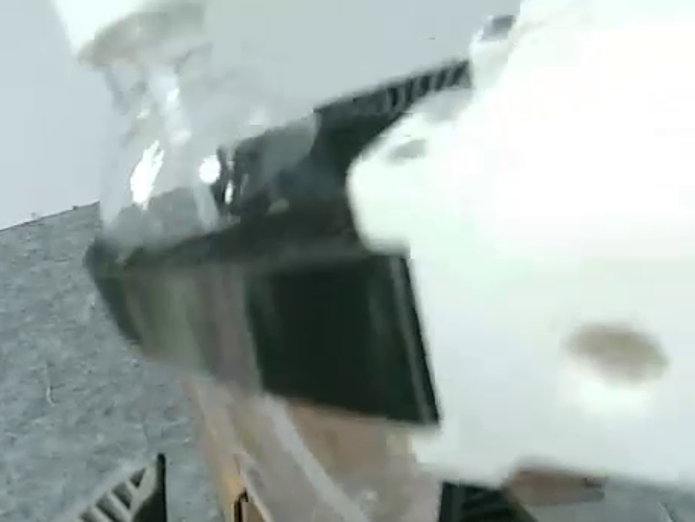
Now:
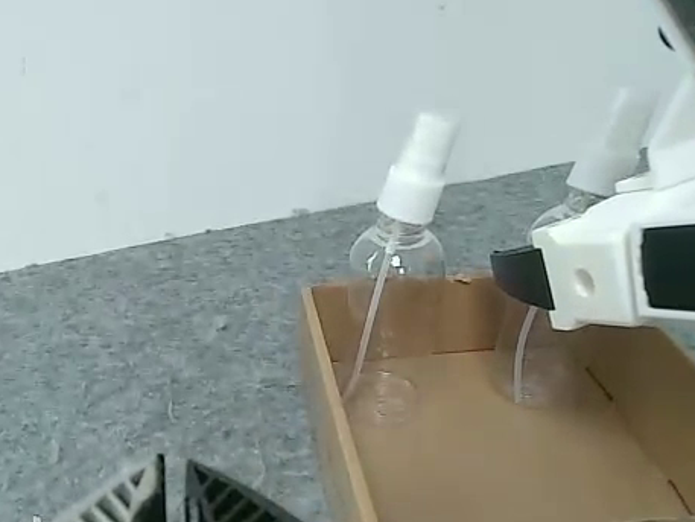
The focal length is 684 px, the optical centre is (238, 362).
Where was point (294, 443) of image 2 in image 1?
[174, 412]
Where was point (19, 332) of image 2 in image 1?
out of view
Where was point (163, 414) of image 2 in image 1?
[42, 400]
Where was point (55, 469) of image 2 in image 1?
out of view
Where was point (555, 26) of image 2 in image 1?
out of view
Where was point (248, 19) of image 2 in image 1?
out of view
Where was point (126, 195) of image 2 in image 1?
out of view
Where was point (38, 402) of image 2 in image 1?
out of view
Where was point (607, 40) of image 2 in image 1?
out of view
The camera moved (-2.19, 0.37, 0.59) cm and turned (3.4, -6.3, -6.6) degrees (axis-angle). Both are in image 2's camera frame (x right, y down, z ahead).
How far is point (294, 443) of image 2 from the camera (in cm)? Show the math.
Same point in image 1: (174, 412)
Lens distortion: small
Without the rotation = (174, 412) rotated by (-3.4, 6.3, 6.6) degrees = (241, 449)
Disparity in x = 241 - 294 = -53 px
Pixels from centre = 241 - 238 = 3 px
Depth = (focal length * move right - pixels from centre * move ahead) / disparity = (684 * (-2.19) - 3 * 0.59) / (-53) = (-1497.96 - 1.77) / (-53) = -1499.73 / (-53) = 28.3 cm
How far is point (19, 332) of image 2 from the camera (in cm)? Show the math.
Same point in image 1: out of view, so can't triangulate
Estimated depth: about 35.4 cm
